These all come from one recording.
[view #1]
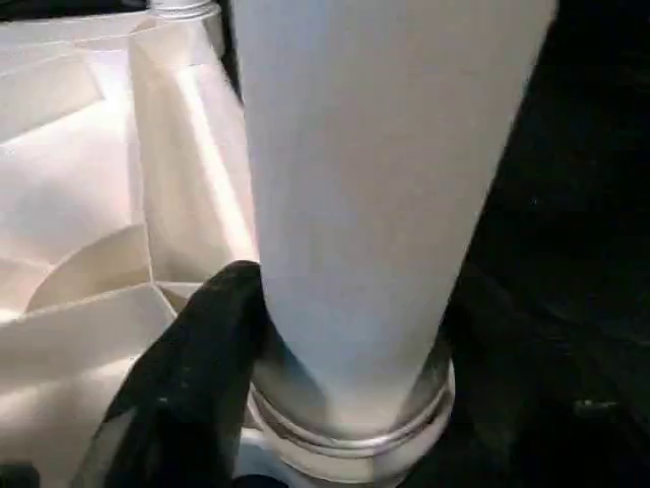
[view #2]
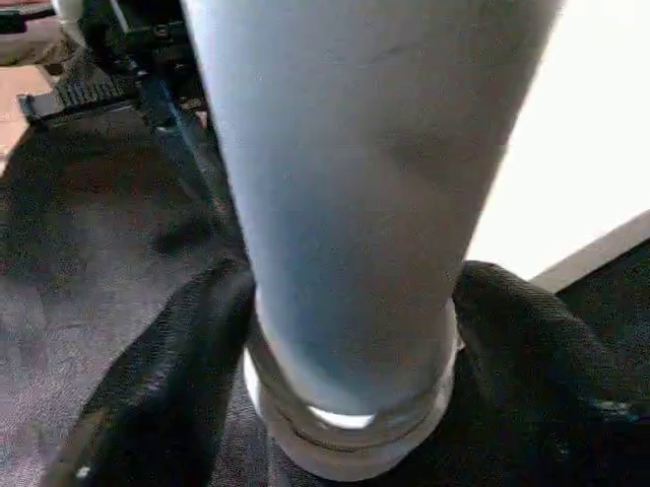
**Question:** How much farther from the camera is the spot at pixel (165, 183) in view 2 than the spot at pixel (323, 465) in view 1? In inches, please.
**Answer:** 5.1 inches

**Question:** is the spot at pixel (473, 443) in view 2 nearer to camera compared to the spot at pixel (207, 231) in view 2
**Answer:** yes

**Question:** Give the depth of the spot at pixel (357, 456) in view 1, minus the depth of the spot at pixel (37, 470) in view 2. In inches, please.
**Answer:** -1.8 inches

